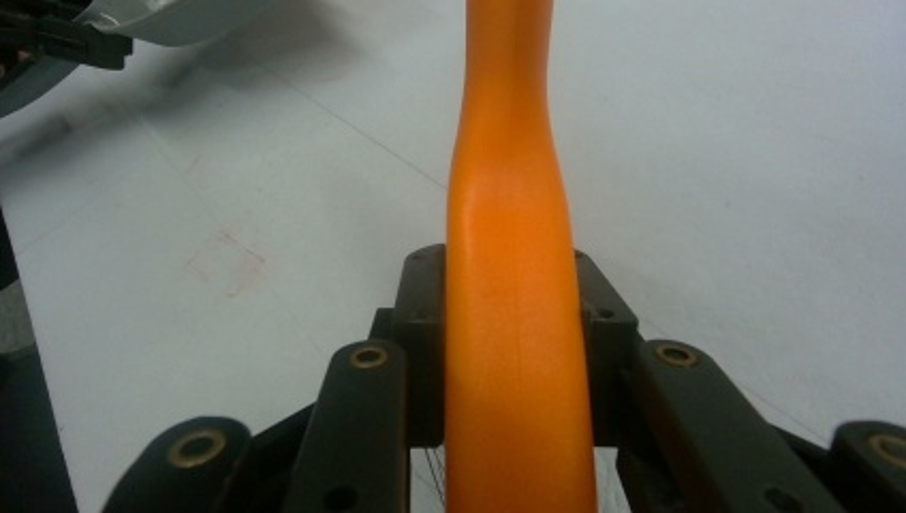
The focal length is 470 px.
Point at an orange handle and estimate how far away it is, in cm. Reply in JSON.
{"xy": [520, 460], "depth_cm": 6.8}
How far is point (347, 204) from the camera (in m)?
0.236
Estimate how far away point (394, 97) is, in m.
0.274
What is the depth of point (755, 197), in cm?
18.1
